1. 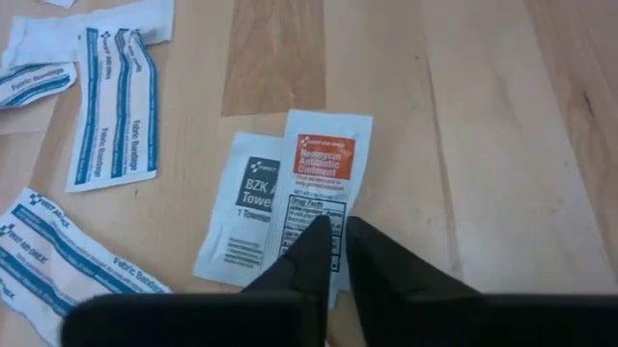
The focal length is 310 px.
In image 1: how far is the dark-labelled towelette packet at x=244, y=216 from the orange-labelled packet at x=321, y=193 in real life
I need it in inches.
1.0 in
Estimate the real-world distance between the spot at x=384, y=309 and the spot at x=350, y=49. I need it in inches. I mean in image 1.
3.7 in
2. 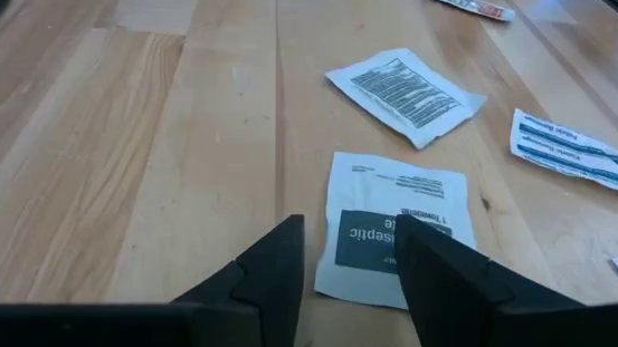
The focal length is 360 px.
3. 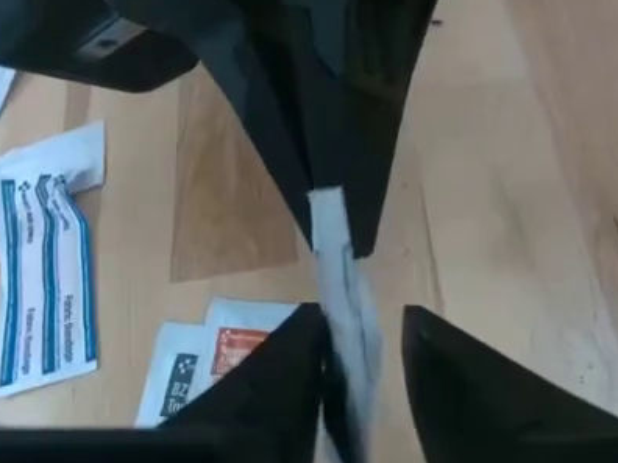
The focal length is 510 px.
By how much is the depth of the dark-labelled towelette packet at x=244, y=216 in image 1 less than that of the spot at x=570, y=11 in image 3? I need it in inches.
2.9 in
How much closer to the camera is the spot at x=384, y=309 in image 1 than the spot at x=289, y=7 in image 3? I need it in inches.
1.5 in
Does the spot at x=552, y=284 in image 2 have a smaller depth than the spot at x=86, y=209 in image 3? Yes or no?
Yes
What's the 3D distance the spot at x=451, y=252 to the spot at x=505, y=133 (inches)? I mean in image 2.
4.4 in
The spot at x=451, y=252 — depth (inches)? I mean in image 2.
3.1 in
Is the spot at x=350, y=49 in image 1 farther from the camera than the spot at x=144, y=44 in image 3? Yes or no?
No
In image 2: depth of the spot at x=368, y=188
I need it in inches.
5.3 in
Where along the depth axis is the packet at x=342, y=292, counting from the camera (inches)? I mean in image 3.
3.6 in
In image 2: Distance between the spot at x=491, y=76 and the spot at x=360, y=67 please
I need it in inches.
3.1 in
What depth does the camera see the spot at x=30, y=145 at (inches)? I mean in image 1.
5.0 in
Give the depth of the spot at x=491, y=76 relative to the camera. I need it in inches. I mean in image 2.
7.8 in
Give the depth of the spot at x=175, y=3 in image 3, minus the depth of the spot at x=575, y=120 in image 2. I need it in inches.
-2.8 in
